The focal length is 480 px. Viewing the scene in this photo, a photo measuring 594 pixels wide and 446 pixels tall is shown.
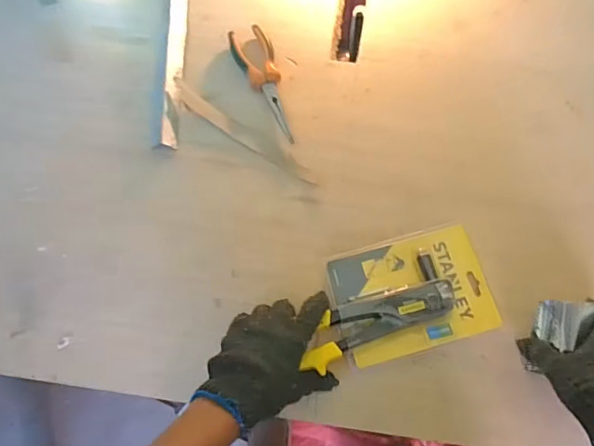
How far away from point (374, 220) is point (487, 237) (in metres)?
0.14

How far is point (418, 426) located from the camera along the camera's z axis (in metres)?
0.55

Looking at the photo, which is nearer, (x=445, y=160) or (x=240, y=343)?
(x=240, y=343)

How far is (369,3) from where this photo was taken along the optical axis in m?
0.72

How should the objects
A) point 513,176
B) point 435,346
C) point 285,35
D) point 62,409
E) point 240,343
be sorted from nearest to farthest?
point 240,343 → point 435,346 → point 513,176 → point 285,35 → point 62,409

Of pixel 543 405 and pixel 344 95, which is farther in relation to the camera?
pixel 344 95

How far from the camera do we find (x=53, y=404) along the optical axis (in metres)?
1.19

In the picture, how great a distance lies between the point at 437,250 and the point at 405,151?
0.15 metres

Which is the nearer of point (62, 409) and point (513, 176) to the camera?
point (513, 176)

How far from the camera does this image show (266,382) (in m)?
0.47

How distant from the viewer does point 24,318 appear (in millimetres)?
591

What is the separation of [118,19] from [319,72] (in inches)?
11.98

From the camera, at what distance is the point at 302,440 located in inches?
47.68

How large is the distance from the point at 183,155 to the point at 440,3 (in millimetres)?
448

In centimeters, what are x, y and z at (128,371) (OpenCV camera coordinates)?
(-19.1, 16.9, 55.7)

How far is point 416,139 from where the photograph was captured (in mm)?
652

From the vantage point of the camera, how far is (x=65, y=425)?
118.5 centimetres

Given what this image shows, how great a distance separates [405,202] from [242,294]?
244 millimetres

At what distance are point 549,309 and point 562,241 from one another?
99 millimetres

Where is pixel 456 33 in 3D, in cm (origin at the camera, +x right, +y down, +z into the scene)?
(23.7, -28.1, 70.1)

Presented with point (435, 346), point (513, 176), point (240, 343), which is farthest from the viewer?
point (513, 176)

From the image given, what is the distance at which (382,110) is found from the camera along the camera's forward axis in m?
0.67

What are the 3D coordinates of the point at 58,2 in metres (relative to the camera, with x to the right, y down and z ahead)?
(-0.340, -0.316, 0.707)
